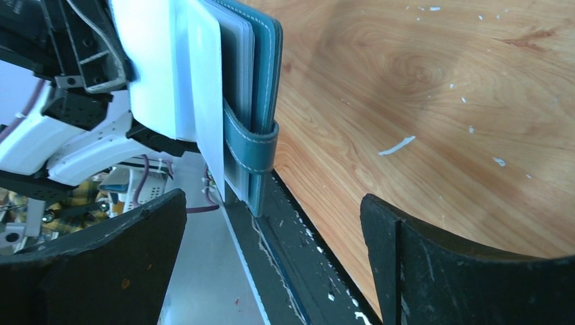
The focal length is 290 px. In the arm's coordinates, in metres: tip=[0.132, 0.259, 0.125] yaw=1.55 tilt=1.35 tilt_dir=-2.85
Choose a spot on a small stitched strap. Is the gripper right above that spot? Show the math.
Small stitched strap: at (252, 147)
Where the gripper would land: (404, 212)
Offset right in the image ~ 0.019 m, ignoring height (the point only appears left of the landing spot because of the viewpoint)
Offset up in the image ~ 0.016 m
Image right, in the arm's axes = (cos(yaw), sin(yaw)) = (cos(1.55), sin(1.55)) = (0.021, 1.000)
Image up, in the arm's axes = (-sin(yaw), cos(yaw)) = (-1.000, 0.021)
Move = offset right * image right + offset up * image up = 0.019 * (0.021, 1.000) + 0.016 * (-1.000, 0.021) = (-0.016, 0.019) m
Target = tip + move = (0.132, 0.259) + (-0.016, 0.019) = (0.116, 0.278) m
Distance to move = sqrt((-0.016)**2 + 0.019**2) = 0.025 m
Lined up (within 0.02 m)? 0.025 >= 0.02, so no
